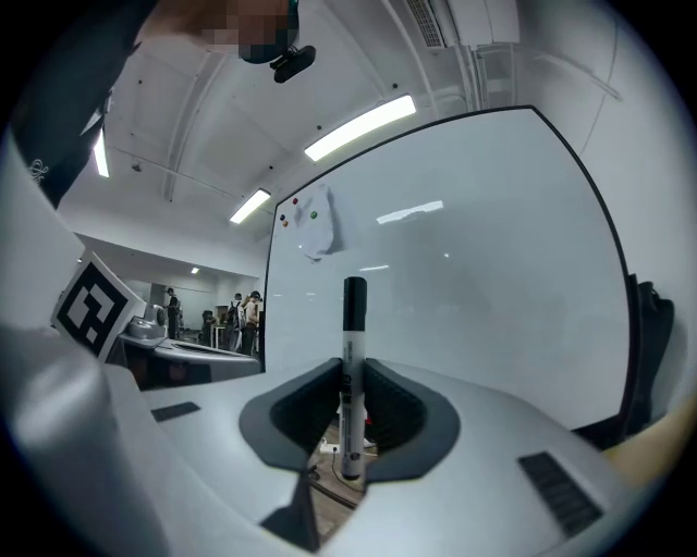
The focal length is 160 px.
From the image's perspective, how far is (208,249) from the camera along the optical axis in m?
2.96

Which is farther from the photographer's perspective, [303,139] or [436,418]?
[303,139]

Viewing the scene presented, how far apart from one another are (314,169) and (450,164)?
2.50 meters

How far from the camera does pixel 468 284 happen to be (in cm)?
30.3

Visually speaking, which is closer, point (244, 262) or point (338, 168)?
point (338, 168)

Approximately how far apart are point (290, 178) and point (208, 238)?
93.01 inches

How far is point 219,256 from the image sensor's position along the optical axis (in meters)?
3.17

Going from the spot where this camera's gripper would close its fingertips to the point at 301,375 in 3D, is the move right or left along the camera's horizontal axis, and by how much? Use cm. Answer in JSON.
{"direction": "left", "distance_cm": 2.0}

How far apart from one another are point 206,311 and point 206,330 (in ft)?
1.88

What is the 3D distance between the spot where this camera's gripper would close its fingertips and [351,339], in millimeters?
13

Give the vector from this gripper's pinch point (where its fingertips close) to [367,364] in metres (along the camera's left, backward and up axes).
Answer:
(-0.018, 0.004, -0.005)

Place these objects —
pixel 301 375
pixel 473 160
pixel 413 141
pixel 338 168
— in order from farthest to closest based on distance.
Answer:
pixel 338 168
pixel 413 141
pixel 473 160
pixel 301 375

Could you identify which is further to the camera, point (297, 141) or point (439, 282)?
point (297, 141)

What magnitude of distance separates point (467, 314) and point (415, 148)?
1.637 feet

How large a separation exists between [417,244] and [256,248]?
441.6 cm

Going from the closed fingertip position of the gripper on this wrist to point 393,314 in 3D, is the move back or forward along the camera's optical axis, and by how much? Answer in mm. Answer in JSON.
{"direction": "forward", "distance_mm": 277}

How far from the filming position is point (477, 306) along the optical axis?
0.941ft

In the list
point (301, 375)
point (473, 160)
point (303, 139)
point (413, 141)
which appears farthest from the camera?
point (303, 139)

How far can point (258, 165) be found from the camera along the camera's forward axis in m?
2.12

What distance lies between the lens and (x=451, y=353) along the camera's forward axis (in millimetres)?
298

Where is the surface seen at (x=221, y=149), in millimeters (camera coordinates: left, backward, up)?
(1923, -1682, 1916)

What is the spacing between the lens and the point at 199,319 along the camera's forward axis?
12.858 ft

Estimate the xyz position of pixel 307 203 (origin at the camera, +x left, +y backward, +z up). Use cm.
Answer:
(18.2, -63.8, 31.1)

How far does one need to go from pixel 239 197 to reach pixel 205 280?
124.32 inches

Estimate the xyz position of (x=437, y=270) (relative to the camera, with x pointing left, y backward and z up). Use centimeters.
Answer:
(-19.2, -34.5, 1.9)

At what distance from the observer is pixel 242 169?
211.1 cm

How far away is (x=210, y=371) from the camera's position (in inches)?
3.76
